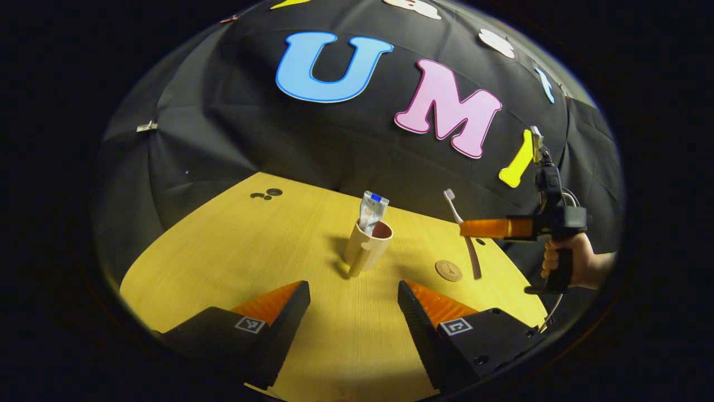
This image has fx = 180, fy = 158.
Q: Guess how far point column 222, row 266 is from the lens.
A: About 23.1cm.
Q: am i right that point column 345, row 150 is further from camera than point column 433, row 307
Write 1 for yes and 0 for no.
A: 1
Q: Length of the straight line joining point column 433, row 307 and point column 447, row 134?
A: Just about 56.6cm.
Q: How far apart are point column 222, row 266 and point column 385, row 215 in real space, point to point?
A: I'd say 50.0cm.
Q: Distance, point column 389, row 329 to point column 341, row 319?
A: Approximately 8.4cm.
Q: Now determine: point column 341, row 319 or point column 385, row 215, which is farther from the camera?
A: The more distant is point column 385, row 215.
